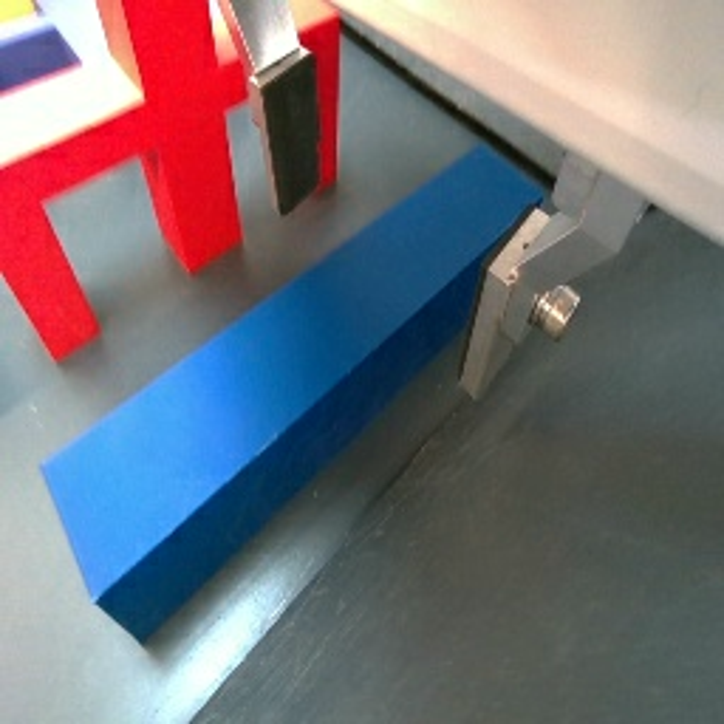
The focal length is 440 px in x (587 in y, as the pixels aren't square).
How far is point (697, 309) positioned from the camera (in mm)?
144

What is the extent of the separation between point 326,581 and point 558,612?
0.07 metres

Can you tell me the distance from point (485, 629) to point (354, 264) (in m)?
0.10

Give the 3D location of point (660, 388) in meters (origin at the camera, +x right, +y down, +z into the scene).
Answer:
(0.088, 0.006, 0.125)

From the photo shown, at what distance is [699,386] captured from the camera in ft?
0.39

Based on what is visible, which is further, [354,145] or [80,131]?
[354,145]

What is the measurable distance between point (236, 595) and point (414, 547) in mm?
63

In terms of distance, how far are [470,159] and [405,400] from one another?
0.295ft

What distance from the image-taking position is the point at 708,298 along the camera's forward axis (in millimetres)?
146

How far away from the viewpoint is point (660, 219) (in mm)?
214

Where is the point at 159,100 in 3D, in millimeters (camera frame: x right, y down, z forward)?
(-72, -72, 162)

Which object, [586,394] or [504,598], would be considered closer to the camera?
[504,598]

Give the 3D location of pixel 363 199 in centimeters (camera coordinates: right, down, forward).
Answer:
(0.5, -6.7, 24.4)

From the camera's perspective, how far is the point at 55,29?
0.26 metres

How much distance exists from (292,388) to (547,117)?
3.75 inches

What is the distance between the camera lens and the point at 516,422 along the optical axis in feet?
0.48

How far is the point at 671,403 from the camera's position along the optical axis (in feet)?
0.39

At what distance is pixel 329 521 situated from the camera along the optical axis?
16.0cm

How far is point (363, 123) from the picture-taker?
279 millimetres

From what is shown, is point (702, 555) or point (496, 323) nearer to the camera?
point (702, 555)

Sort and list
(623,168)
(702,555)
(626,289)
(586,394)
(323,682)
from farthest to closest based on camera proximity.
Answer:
(626,289) → (586,394) → (323,682) → (702,555) → (623,168)

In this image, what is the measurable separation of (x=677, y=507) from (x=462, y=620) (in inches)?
1.98

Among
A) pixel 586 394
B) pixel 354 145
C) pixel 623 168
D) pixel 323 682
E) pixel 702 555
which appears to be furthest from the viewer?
pixel 354 145
